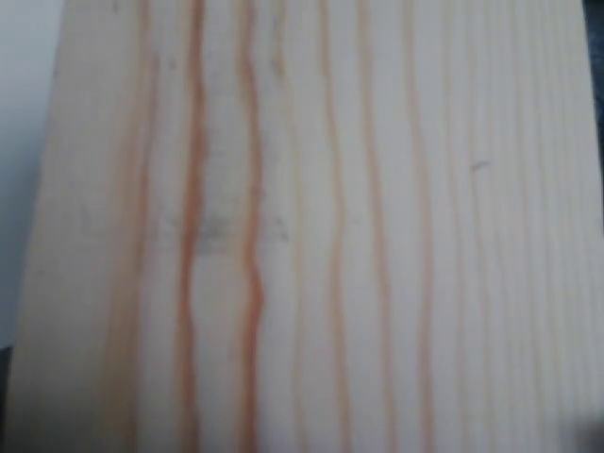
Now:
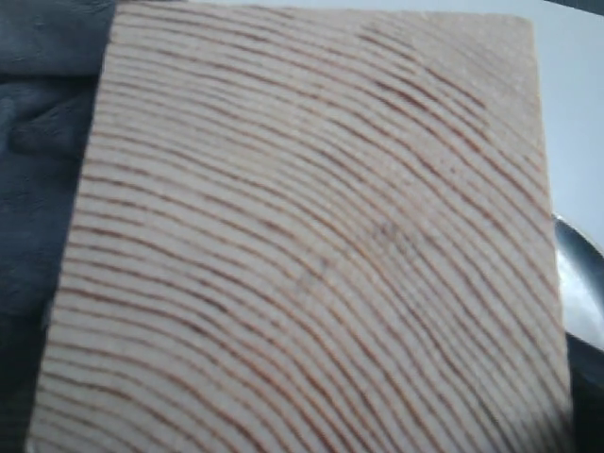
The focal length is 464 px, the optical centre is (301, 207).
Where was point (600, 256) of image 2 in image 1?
out of view
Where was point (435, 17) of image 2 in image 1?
out of view
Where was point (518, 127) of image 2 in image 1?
out of view
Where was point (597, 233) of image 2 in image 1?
out of view
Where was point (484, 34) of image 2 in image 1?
out of view
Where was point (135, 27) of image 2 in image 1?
out of view
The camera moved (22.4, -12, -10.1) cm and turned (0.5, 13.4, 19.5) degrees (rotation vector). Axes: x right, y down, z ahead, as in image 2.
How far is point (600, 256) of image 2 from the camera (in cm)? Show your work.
Match in image 1: out of view, so can't triangulate
Estimated depth ≈ 33.1 cm
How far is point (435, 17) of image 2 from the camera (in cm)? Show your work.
Match in image 1: out of view, so can't triangulate
Estimated depth ≈ 7.6 cm
